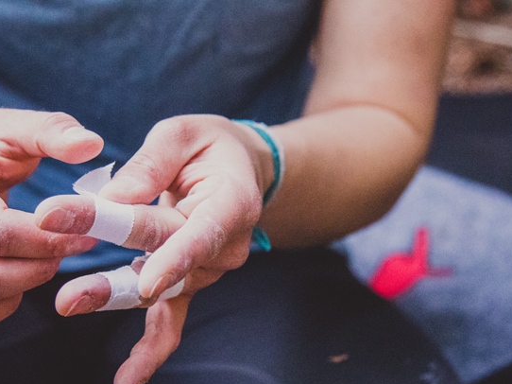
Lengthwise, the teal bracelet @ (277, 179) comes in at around 63 mm.
